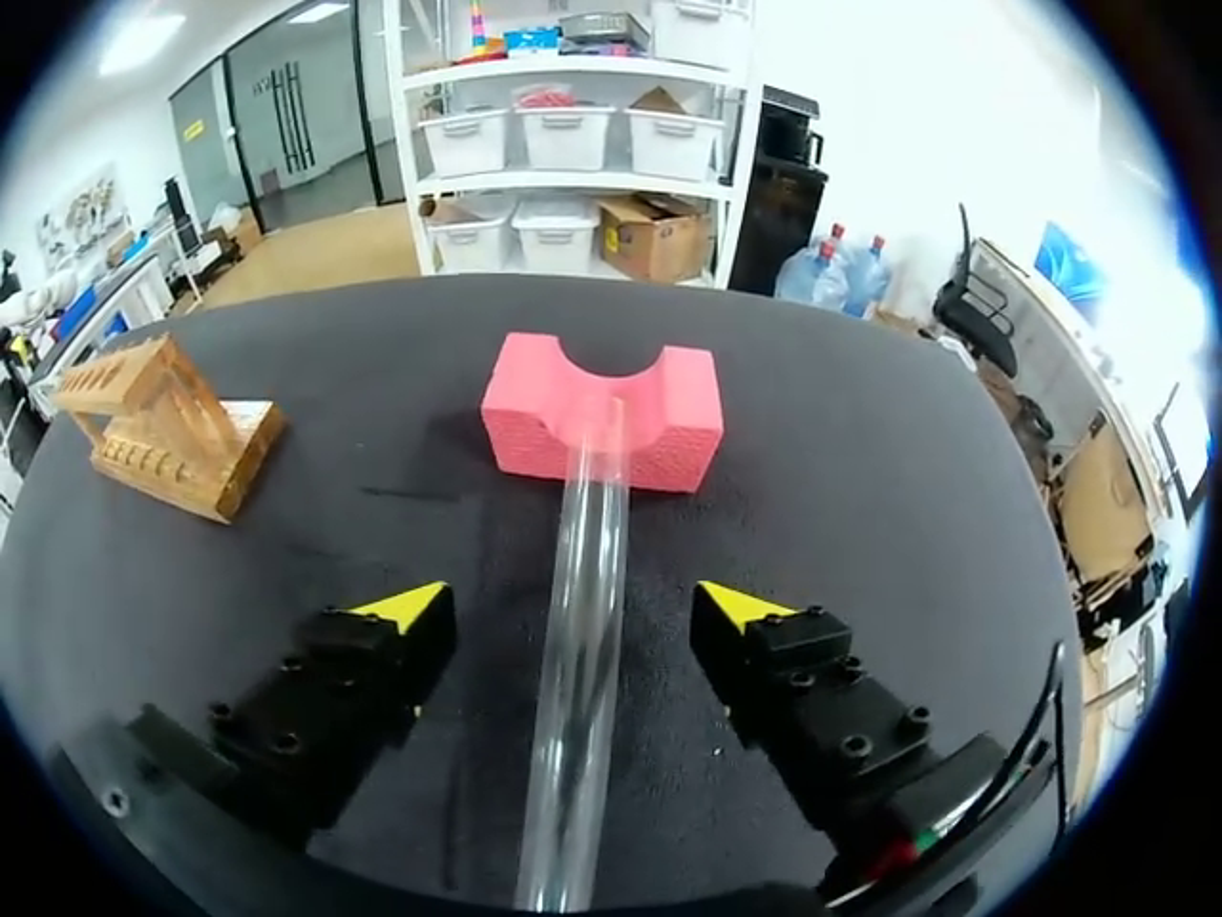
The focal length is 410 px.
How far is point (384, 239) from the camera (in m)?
2.129
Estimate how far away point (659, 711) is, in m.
0.104
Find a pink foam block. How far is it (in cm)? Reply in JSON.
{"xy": [537, 400], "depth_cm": 13.6}
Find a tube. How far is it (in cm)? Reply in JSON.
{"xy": [575, 717], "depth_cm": 8.6}
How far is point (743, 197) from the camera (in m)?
1.085
